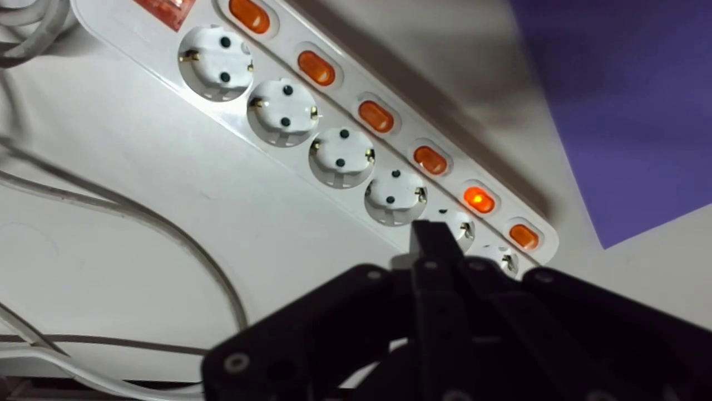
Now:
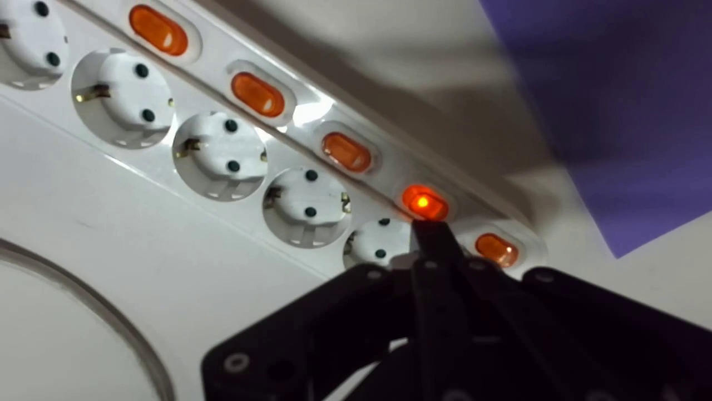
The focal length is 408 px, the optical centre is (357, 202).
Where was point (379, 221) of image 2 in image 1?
[439, 210]
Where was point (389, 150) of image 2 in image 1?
[458, 160]
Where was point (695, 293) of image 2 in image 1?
[659, 280]
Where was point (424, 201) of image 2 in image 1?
[479, 198]
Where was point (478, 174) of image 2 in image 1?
[510, 180]
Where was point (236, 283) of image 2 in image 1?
[314, 250]
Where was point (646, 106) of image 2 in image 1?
[638, 140]
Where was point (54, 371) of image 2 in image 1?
[157, 311]
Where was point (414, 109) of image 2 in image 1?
[471, 129]
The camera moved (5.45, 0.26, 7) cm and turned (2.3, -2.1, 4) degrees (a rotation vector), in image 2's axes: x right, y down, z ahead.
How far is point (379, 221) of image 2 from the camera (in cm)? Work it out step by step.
Same point in image 1: (439, 210)
Lens distortion: small
Without the rotation = (439, 210) rotated by (-2.3, 2.1, -4) degrees = (456, 220)
Shift in x = 456 - 379 = 77 px
Pixels from centre = 456 - 357 = 99 px
Depth = (focal length * move right - pixels from centre * move ahead) / shift = (408 * 5.45 - 99 * 7) / 77 = (2223.6 - 693) / 77 = 1530.6 / 77 = 19.9 cm
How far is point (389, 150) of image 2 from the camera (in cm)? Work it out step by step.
Same point in image 1: (458, 160)
Lens distortion: small
Without the rotation = (458, 160) rotated by (-2.3, 2.1, -4) degrees = (471, 169)
Shift in x = 471 - 389 = 82 px
Pixels from centre = 471 - 357 = 114 px
Depth = (focal length * move right - pixels from centre * move ahead) / shift = (408 * 5.45 - 114 * 7) / 82 = (2223.6 - 798) / 82 = 1425.6 / 82 = 17.4 cm
